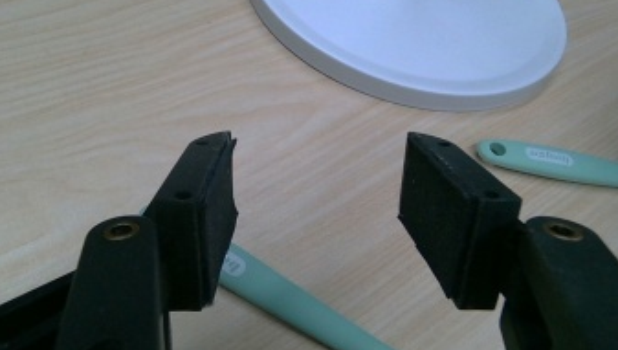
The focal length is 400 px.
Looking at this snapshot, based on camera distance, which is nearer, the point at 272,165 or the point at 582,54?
the point at 272,165

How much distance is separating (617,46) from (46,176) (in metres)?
0.350

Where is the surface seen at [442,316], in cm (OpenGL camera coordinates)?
(5.1, -5.3, -15.4)

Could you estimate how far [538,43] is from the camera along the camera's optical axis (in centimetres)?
24.4

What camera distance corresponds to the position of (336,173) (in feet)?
0.589

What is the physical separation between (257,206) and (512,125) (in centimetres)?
14.6

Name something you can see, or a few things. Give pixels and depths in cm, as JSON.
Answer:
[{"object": "teal handle", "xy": [309, 312], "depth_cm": 13.9}]

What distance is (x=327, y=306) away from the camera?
0.468 feet

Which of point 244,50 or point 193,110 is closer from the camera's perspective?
point 193,110

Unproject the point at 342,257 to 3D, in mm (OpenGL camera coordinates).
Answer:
(13, -32, -158)

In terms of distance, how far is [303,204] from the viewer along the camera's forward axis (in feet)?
0.552

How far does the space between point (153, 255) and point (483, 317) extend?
0.136 meters

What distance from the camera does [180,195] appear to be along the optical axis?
0.256 ft

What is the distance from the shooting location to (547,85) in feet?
0.790

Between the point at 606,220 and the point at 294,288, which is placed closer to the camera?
the point at 294,288

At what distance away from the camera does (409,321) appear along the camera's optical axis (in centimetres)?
15.0

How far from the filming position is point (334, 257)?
0.518 ft
